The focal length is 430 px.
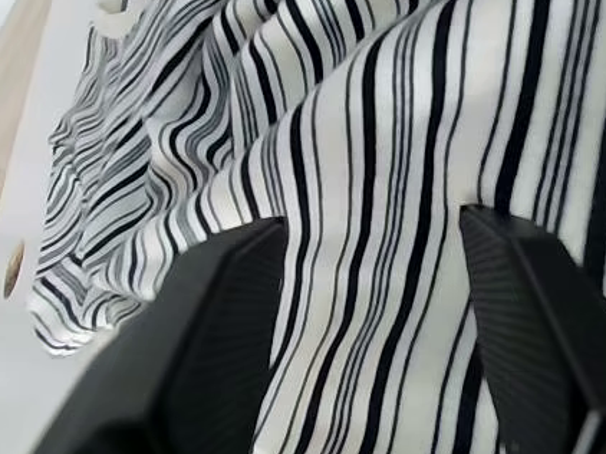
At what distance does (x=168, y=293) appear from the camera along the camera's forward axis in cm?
6.7

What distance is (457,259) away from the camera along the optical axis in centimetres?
10.2

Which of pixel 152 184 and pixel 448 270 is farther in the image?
pixel 152 184

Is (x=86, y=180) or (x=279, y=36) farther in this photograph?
(x=86, y=180)

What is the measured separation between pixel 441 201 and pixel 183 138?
0.128 m

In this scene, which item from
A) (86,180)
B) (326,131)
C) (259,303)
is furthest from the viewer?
(86,180)

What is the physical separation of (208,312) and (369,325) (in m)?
0.064

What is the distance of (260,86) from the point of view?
0.165 m

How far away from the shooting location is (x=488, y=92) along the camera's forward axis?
0.326 feet

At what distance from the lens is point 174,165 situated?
198 mm

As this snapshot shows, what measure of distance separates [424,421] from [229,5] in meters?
0.175

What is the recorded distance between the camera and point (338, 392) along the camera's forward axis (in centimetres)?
12.3

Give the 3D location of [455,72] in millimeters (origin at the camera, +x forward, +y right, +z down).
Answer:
(104, 38, -39)

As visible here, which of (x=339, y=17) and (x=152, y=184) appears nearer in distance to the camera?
(x=339, y=17)

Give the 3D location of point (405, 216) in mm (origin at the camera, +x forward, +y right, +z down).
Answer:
(114, 28, -3)

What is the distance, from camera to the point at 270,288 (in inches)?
3.49

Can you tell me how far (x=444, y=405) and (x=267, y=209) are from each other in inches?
3.04

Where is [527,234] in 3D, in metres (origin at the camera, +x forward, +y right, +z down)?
(0.073, 0.040, 0.001)

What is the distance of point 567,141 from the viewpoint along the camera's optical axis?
8.9cm

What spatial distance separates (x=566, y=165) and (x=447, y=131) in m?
0.029

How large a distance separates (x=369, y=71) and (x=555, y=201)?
0.198 feet

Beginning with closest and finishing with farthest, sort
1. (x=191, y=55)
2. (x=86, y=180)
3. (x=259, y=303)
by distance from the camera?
(x=259, y=303), (x=191, y=55), (x=86, y=180)

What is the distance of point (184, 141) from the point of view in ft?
0.639
